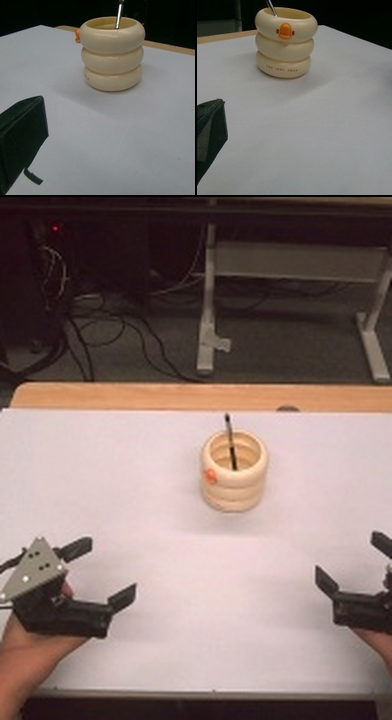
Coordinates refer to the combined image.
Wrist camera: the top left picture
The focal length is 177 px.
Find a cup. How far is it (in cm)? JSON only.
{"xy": [113, 53], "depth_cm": 24.8}
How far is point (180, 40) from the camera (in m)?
1.691
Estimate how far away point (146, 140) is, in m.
0.211
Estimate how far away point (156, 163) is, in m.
0.186
